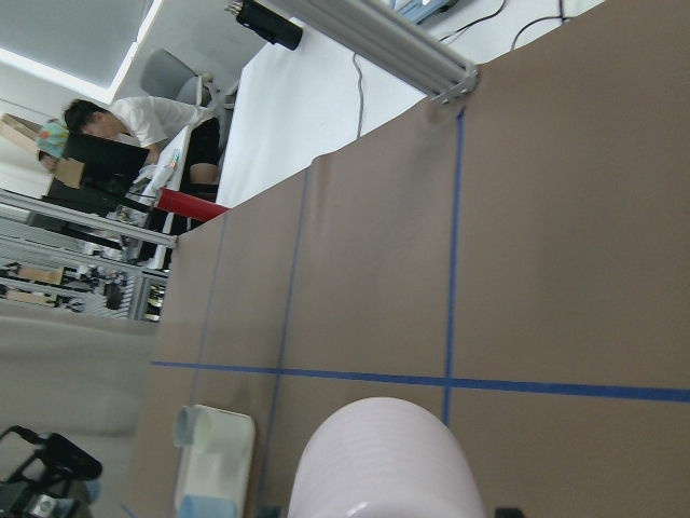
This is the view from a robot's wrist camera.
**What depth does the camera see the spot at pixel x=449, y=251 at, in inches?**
The spot at pixel x=449, y=251 sits about 22.6 inches away.

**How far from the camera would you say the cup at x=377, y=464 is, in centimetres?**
Close to 14.4 centimetres.

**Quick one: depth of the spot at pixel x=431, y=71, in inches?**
Roughly 22.7 inches from the viewpoint.

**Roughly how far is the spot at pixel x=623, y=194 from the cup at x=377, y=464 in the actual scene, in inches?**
My estimate is 16.5 inches.

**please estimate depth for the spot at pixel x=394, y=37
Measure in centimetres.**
Roughly 53.6 centimetres from the viewpoint.

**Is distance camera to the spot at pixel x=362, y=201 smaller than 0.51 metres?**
Nope.

